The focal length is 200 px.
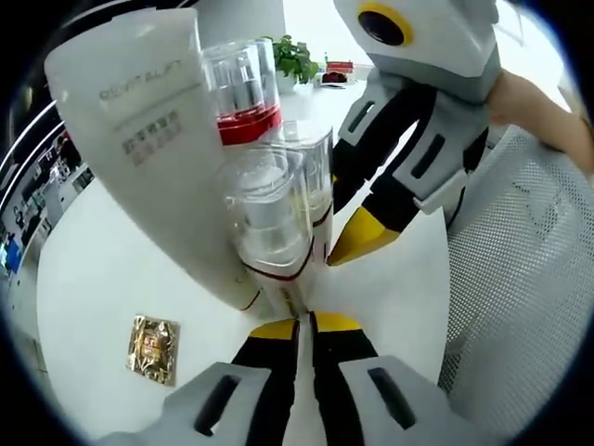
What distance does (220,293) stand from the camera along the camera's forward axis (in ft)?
0.312

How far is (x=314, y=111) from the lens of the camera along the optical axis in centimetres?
51.2

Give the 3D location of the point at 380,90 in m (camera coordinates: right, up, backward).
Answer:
(0.050, 0.085, -0.098)

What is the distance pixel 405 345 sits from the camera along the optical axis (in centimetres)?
11.2

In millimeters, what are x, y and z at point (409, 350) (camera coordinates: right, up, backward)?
(81, -96, -107)

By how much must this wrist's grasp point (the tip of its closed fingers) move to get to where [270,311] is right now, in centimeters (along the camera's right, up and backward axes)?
(-2.2, -1.9, -1.7)

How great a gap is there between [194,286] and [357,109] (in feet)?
0.662

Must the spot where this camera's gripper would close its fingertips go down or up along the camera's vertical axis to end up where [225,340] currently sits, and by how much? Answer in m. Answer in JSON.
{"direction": "down", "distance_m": 0.042}

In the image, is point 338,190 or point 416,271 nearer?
point 338,190

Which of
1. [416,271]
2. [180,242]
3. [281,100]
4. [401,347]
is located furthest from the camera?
[281,100]

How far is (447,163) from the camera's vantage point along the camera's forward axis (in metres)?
0.069

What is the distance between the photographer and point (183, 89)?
0.045 metres

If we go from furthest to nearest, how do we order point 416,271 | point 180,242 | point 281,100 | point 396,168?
point 281,100
point 416,271
point 396,168
point 180,242

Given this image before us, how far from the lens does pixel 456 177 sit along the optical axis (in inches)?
2.62

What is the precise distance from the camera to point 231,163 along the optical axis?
0.072 metres

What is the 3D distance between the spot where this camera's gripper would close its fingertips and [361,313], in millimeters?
54

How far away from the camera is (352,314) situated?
0.136 metres

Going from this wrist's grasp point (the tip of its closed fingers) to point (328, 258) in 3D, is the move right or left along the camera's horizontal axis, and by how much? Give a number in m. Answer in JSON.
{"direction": "right", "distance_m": 0.020}

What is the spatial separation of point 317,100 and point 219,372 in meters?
0.779

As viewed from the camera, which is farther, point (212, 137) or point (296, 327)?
point (296, 327)

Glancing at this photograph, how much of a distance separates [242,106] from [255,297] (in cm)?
10.9

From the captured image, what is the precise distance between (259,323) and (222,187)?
0.376 ft

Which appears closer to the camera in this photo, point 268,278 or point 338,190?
point 268,278

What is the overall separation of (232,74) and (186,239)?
0.073 meters

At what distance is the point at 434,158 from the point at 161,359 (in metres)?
0.240

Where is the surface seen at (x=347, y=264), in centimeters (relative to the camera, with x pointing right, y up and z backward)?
(4.1, -3.7, -16.8)

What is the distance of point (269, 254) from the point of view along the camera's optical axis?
0.065 m
